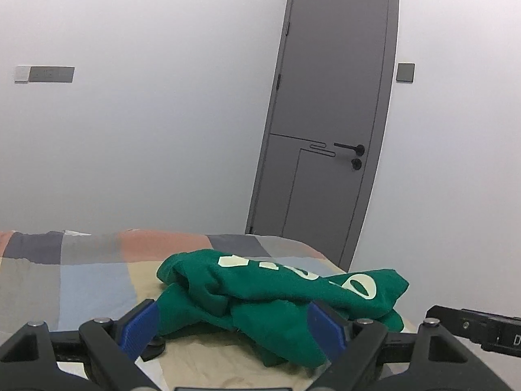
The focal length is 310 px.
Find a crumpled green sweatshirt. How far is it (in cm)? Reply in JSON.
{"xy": [275, 300], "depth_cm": 53.4}
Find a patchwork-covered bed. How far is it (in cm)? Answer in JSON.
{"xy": [81, 280], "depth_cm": 63.4}
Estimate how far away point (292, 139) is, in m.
1.810
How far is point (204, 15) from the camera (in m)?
1.540
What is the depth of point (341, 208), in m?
1.478
